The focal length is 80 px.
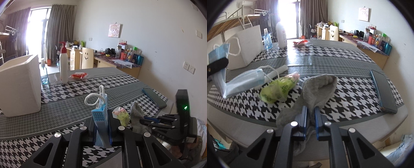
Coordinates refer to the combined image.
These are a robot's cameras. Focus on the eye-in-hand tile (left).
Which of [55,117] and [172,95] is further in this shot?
[172,95]

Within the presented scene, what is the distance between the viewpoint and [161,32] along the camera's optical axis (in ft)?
2.562

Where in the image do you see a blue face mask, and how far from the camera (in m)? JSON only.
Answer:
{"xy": [100, 115], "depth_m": 0.074}

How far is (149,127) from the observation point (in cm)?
18.9

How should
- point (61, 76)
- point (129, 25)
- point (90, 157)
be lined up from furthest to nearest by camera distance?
1. point (129, 25)
2. point (61, 76)
3. point (90, 157)

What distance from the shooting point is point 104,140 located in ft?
0.286

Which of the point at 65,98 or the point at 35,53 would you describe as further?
the point at 35,53

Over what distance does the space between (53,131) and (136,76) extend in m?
1.272

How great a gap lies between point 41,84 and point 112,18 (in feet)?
5.870

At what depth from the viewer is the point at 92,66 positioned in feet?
3.846

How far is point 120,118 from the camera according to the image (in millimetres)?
206

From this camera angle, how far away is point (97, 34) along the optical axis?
1840mm

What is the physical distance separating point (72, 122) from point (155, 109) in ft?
1.086

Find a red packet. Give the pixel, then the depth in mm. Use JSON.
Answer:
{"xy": [78, 75], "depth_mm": 429}

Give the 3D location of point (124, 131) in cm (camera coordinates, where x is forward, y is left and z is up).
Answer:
(6.8, -2.0, -4.4)

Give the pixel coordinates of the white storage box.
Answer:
[17, 85]

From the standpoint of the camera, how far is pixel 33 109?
0.608 ft

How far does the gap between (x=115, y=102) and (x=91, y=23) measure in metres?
2.454

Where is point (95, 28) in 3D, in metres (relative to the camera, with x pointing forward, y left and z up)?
(1.841, 0.188, 1.443)

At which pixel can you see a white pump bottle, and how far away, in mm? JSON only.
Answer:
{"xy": [63, 66], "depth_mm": 338}

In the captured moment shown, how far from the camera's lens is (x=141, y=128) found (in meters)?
0.202
